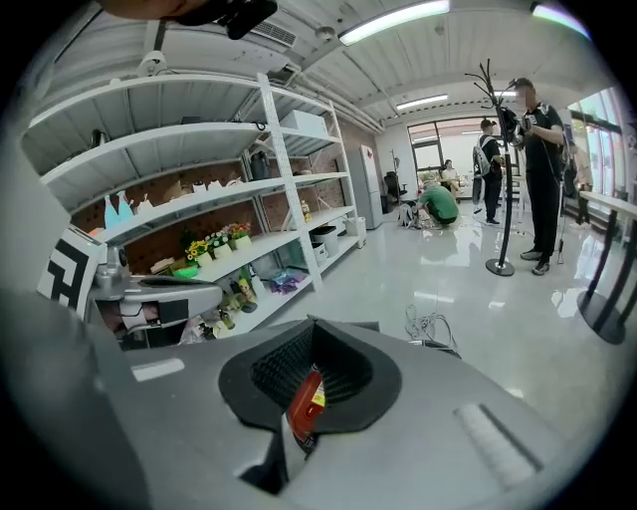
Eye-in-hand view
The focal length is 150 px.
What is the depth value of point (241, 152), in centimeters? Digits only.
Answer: 111.8
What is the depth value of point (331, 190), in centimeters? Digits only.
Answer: 248.1
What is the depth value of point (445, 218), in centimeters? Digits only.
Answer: 168.8
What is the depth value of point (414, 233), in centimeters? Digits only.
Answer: 201.6
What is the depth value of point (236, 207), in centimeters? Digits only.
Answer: 133.6
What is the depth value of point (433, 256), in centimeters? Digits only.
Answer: 133.5
